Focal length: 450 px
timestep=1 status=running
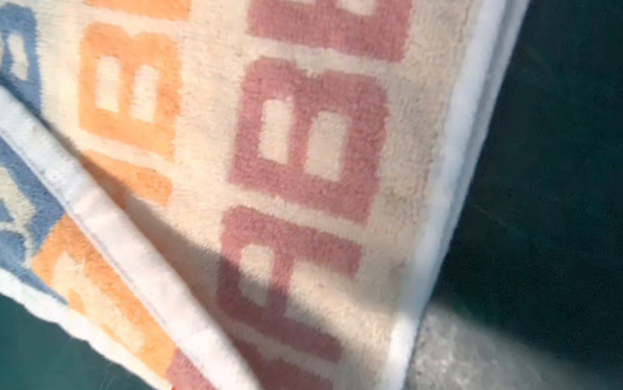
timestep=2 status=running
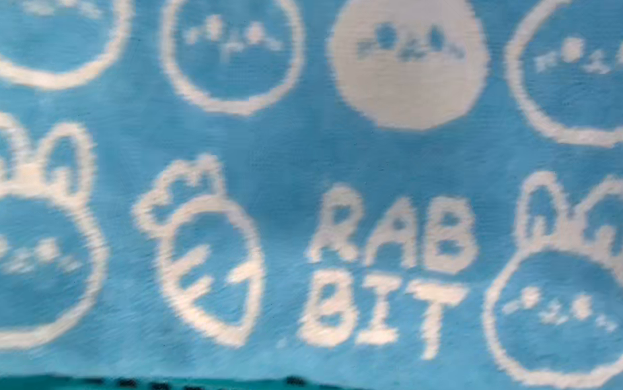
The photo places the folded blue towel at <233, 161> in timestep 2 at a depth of 6 inches.
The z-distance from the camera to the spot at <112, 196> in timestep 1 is 6 inches.
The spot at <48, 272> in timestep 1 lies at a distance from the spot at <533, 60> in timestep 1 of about 6 inches.
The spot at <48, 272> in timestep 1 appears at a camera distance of 6 inches.
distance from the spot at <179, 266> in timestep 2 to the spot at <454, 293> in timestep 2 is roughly 4 inches
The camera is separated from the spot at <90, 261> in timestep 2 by 5 inches.
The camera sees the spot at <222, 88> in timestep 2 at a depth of 6 inches.
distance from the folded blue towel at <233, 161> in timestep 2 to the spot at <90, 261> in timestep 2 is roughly 2 inches
